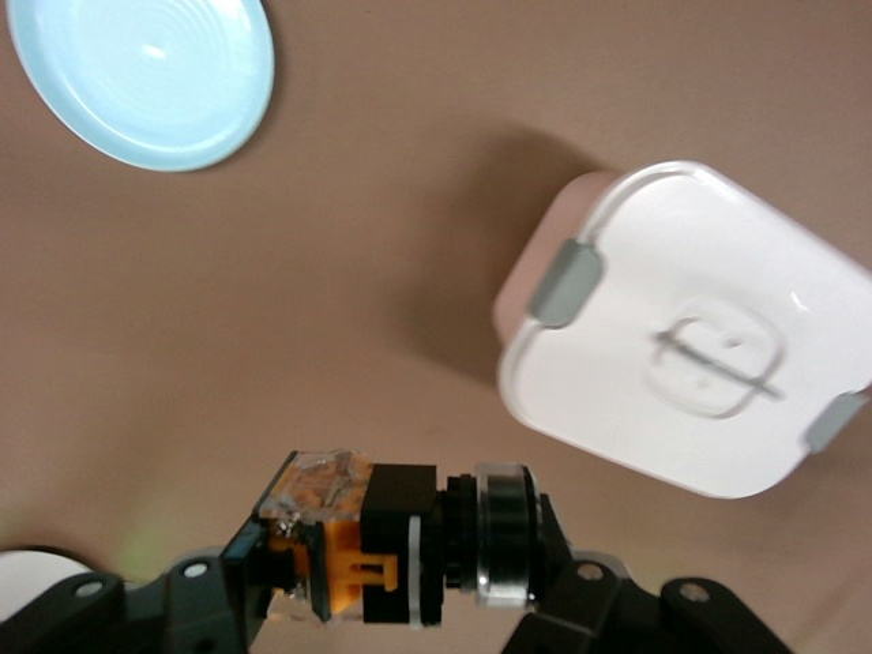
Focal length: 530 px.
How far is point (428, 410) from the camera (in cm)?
60.2
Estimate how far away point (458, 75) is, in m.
0.46
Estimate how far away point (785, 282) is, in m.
0.42
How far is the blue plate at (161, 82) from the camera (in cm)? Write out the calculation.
Actual size ≈ 17.8 cm
Opposite edges: (34, 85), (271, 85)
Apparent size = 271 - 34 = 237 px
Distance from the camera = focal length * actual size / apparent size = 530 * 17.8 / 237 = 39.8 cm
